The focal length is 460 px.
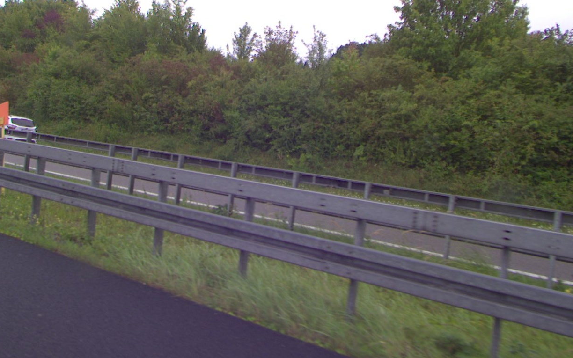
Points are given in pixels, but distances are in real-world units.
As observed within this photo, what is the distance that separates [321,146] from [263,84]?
17.2ft

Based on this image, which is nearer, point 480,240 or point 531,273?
point 480,240

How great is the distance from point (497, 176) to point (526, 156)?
79.4 inches

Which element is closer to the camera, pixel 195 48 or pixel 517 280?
pixel 517 280

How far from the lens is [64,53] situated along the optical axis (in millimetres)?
32568

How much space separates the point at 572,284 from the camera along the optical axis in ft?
24.9

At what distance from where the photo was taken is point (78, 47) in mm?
35896

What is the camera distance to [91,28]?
125ft

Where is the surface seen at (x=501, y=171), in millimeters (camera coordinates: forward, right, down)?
(19955, 8901, -342)

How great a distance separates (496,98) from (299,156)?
933 cm

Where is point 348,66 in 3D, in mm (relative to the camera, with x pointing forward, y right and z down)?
(23837, 3197, -5594)

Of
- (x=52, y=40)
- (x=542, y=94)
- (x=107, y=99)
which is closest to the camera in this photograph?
(x=542, y=94)

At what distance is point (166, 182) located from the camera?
19.0 ft

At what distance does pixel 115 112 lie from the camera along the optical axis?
29.0 metres

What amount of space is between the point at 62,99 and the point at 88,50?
6239 mm

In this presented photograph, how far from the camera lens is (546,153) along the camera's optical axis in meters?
18.8

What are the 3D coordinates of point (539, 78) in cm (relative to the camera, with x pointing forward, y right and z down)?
(2011, 1062, -408)

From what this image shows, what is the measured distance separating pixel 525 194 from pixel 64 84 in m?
30.0

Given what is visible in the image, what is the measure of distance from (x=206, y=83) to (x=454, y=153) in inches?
574

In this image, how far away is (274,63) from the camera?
98.6 feet

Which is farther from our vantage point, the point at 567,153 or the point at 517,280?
the point at 567,153

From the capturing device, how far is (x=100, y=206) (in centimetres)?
595

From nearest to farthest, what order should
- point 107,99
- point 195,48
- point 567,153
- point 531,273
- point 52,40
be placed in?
1. point 531,273
2. point 567,153
3. point 107,99
4. point 195,48
5. point 52,40
